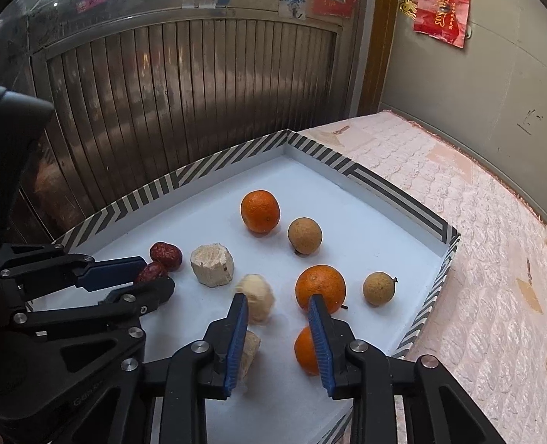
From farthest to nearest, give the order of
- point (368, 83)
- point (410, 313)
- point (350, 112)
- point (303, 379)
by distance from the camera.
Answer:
1. point (350, 112)
2. point (368, 83)
3. point (410, 313)
4. point (303, 379)

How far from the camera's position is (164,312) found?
14.2 cm

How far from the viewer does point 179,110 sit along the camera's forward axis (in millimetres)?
341

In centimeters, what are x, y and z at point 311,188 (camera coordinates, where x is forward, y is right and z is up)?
(24.5, 4.0, 3.5)

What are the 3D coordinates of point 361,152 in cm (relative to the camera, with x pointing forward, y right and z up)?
(32.5, 13.0, 10.5)

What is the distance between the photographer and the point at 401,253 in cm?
19.0

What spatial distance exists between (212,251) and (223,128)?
341 millimetres

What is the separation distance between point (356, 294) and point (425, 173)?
0.26 meters

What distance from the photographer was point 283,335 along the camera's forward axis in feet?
0.45

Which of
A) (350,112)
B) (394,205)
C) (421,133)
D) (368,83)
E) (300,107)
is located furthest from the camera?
(350,112)

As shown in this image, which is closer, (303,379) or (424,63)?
(303,379)

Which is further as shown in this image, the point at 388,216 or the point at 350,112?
the point at 350,112

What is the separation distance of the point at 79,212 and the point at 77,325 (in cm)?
32.2

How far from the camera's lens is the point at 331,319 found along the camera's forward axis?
9.2cm

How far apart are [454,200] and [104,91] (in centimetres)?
51.3

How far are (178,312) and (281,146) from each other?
216 millimetres

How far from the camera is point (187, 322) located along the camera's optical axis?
138 mm

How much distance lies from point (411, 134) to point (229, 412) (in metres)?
0.55

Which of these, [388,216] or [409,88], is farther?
[409,88]

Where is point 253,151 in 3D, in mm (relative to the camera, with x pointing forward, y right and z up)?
(251, -22, 77)

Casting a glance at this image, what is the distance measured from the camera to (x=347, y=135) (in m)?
0.37

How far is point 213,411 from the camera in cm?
10.0

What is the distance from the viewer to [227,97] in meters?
0.39
